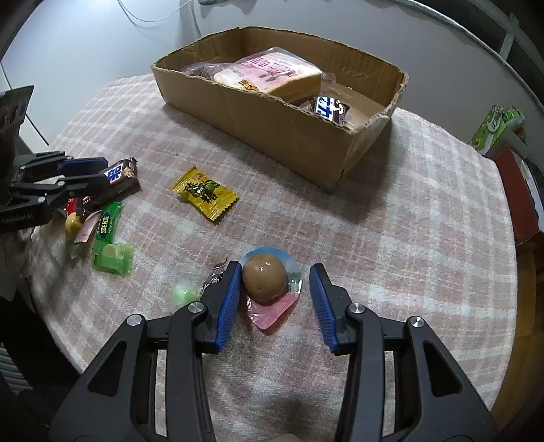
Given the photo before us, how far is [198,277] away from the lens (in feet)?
0.418

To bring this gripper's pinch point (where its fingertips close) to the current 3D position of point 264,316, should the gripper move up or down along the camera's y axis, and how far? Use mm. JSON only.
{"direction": "down", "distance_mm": 22}

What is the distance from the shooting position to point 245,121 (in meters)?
0.149

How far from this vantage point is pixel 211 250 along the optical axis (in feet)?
0.448

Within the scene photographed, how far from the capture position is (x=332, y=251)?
0.445 feet

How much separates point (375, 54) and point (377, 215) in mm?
596

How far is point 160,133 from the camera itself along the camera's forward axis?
0.198 metres

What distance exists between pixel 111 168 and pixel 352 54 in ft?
0.947

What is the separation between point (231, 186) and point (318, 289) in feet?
0.339

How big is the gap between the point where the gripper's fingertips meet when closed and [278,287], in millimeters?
19

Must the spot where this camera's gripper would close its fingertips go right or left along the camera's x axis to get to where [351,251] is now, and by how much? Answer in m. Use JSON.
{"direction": "right", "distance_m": 0.053}

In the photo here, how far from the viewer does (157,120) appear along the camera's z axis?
211 mm

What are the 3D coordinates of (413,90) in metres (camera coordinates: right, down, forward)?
(0.449, -0.400, 0.469)

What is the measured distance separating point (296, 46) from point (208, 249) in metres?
0.274

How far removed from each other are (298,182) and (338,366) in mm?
135

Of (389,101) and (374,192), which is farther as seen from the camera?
(389,101)

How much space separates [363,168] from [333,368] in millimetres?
157

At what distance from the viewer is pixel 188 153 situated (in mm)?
180

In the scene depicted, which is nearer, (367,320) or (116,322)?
(367,320)

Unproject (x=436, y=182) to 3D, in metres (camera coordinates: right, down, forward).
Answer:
(0.165, -0.033, 0.162)

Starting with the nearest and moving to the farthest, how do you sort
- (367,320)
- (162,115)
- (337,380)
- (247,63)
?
(367,320), (337,380), (247,63), (162,115)

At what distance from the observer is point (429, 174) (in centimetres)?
16.6

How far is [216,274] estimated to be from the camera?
0.127m

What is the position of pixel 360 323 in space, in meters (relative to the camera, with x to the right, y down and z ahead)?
(0.033, 0.041, 0.067)

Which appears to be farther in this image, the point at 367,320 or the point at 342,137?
the point at 342,137

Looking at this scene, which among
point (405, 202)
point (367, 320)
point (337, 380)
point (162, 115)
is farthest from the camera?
point (162, 115)

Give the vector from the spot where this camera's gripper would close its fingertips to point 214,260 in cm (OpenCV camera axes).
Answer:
(-3.9, -0.7, 0.4)
